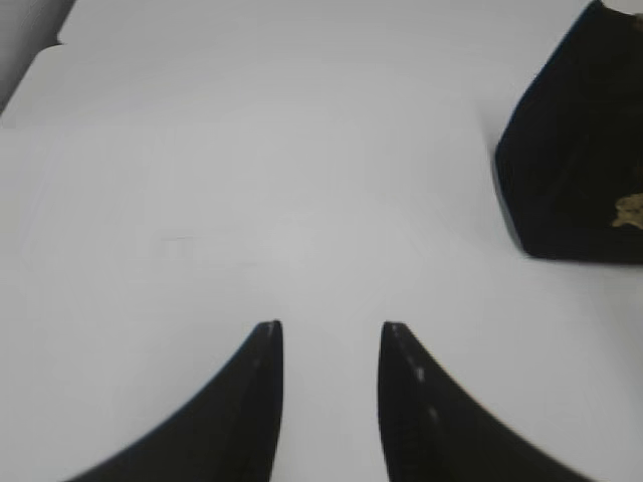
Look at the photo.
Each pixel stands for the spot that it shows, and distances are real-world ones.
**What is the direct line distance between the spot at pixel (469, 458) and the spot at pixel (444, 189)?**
Approx. 425 millimetres.

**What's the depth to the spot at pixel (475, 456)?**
Approx. 68 millimetres.

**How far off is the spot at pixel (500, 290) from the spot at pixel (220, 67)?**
Approx. 420 millimetres.

